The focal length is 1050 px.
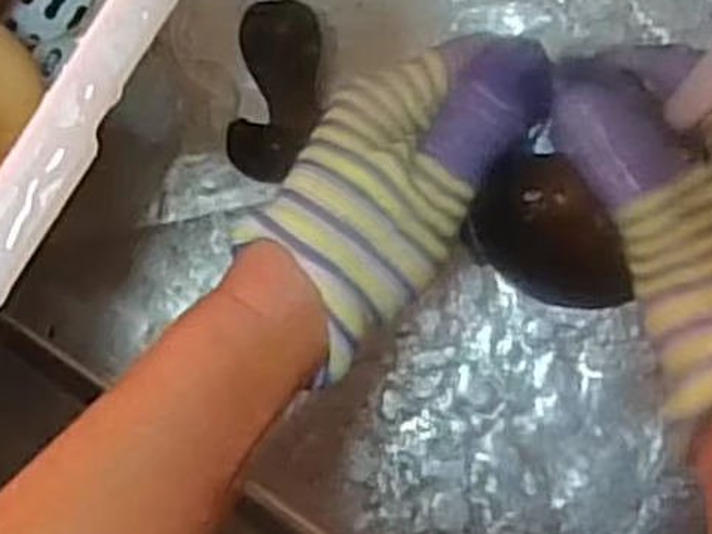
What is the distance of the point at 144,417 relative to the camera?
0.307 meters

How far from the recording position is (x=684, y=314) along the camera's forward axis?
0.309m

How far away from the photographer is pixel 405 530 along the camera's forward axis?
63.1cm

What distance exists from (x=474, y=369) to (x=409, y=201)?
32.8 cm

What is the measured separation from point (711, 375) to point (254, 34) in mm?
367

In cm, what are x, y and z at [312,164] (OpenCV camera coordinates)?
(-1.4, -3.2, 32.7)

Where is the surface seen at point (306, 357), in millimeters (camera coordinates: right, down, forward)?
(-15, 28, 326)

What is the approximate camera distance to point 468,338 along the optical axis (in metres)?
0.631

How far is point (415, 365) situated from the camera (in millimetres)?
634

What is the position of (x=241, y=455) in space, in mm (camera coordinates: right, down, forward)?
(-35, 56, 318)

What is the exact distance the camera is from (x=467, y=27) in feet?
2.036

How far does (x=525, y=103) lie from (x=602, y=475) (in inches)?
14.05

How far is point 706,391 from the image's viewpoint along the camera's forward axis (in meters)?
0.306

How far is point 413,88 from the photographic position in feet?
1.090

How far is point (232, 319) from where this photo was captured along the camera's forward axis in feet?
1.043
